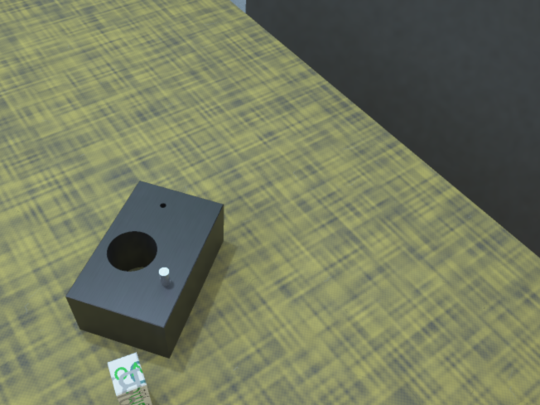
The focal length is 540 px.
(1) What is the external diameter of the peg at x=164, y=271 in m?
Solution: 0.006
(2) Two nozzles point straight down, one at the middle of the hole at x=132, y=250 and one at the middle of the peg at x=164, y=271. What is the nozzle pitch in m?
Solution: 0.035
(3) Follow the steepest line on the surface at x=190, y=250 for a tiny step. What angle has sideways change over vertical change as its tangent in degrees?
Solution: 90
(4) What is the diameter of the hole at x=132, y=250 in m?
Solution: 0.034
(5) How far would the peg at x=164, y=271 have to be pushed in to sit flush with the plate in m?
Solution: 0.012
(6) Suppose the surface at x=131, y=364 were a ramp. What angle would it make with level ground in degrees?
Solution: 0
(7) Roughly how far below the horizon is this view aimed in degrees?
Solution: 49
